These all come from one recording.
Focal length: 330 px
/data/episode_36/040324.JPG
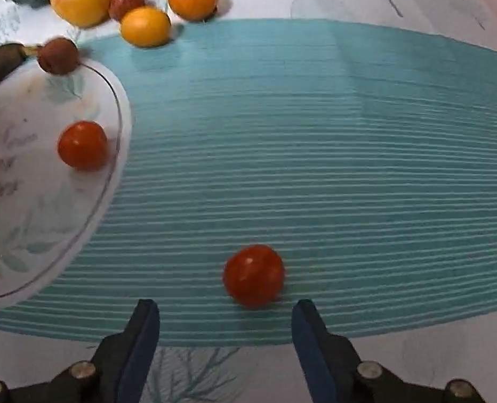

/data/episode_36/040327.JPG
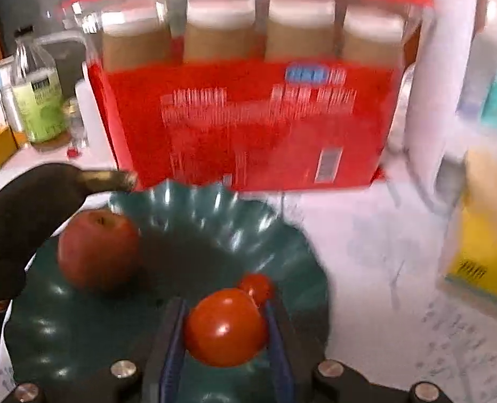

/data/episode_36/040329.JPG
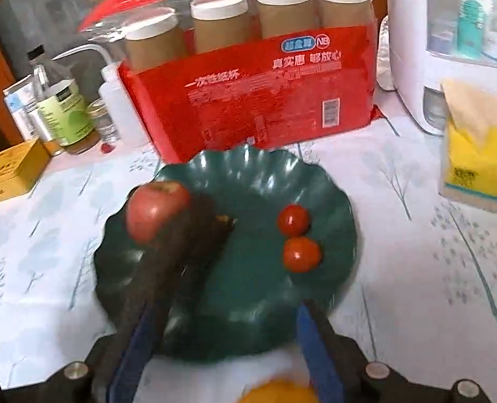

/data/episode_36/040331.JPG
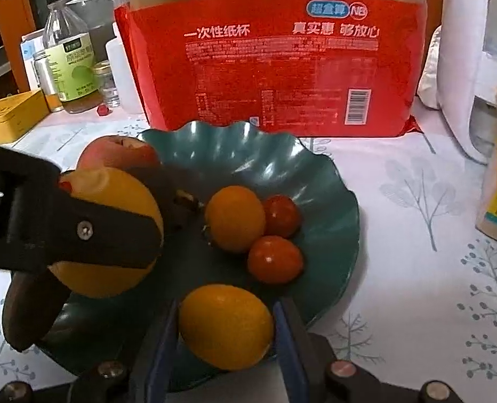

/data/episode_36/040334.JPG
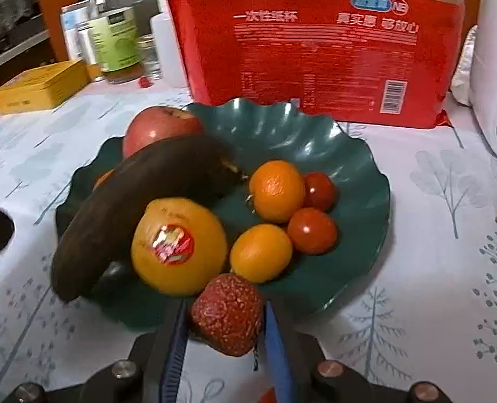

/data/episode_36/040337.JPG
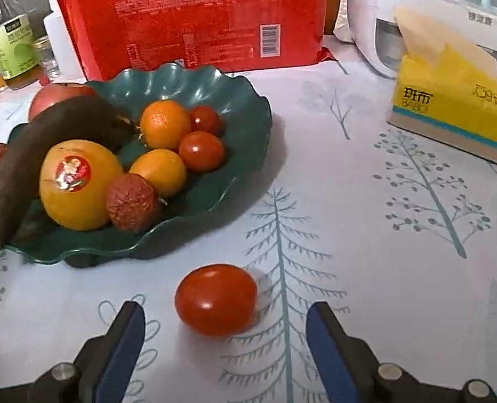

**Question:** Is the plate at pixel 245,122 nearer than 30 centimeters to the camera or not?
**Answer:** yes

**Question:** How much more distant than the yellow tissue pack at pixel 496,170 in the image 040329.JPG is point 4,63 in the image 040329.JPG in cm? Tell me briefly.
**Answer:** By about 21.2 centimeters.

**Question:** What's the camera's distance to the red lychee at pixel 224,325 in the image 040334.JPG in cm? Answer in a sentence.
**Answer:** That's 10.7 centimeters.

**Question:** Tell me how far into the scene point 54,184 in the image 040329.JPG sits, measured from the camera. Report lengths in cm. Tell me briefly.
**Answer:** Somewhere near 45.0 centimeters.

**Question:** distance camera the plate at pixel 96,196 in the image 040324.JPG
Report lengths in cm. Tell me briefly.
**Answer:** 17.1 centimeters from the camera.

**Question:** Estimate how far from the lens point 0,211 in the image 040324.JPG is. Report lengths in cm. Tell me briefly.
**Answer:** Approximately 16.7 centimeters.

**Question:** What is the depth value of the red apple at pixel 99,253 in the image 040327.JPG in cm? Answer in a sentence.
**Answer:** It's about 20.4 centimeters away.

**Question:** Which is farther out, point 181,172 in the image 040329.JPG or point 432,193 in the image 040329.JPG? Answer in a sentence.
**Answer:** I'd go with point 181,172 in the image 040329.JPG.

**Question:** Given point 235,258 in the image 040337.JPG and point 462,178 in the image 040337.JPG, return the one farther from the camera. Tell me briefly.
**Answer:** Farther: point 462,178 in the image 040337.JPG

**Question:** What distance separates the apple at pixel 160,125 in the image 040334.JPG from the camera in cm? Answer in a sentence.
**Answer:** I'd estimate 22.6 centimeters.

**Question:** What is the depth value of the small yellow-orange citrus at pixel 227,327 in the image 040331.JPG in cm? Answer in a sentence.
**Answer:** It's about 10.4 centimeters away.

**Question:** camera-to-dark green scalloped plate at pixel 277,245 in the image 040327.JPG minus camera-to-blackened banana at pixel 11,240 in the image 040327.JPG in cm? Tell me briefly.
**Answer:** About 15.2 centimeters.

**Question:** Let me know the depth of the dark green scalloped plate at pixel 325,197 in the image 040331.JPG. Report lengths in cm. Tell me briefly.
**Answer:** Somewhere near 22.6 centimeters.

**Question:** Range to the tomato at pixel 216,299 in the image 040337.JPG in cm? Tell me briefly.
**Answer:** Approximately 13.1 centimeters.

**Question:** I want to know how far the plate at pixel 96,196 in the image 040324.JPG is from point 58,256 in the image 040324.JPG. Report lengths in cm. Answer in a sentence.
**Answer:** My estimate is 4.1 centimeters.

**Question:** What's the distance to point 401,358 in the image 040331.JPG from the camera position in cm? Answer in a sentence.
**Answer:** I'd say 14.6 centimeters.

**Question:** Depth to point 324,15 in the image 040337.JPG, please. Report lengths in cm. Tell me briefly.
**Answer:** Around 32.5 centimeters.

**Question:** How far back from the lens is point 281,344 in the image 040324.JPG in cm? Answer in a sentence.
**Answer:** The camera is 14.1 centimeters from point 281,344 in the image 040324.JPG.

